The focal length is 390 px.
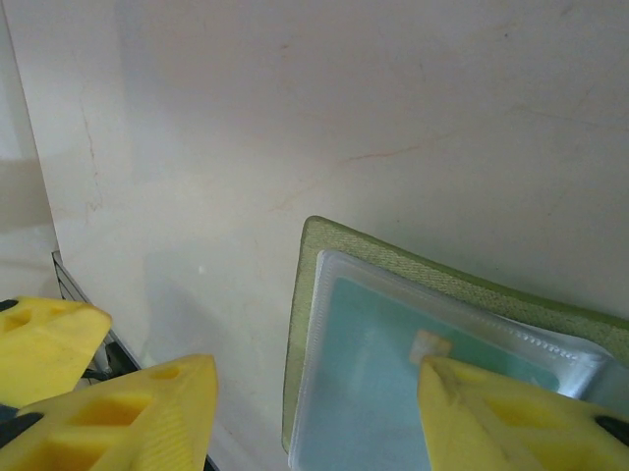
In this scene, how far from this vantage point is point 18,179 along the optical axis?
47.4 cm

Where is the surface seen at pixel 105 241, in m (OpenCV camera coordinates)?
(-0.183, 0.006, 0.339)

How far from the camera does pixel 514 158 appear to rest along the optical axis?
0.285 feet

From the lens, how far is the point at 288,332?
16.9cm

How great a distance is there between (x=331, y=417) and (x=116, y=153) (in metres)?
0.232

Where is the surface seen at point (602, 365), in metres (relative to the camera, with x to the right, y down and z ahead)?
(0.059, 0.026, 0.078)

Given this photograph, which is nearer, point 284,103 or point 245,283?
point 284,103

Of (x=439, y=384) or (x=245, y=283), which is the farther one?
(x=245, y=283)

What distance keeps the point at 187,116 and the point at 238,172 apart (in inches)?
1.78

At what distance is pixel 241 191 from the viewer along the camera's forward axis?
16.8 centimetres

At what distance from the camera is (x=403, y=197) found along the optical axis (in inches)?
4.34

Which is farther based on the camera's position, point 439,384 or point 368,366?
point 368,366

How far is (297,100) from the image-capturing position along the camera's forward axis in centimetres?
13.0

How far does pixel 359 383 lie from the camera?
113mm

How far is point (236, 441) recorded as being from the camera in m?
0.243

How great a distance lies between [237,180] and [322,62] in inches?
2.65

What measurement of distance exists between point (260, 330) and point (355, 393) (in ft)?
0.264

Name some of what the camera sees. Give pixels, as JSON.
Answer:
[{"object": "small folding card holder", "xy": [393, 257]}]
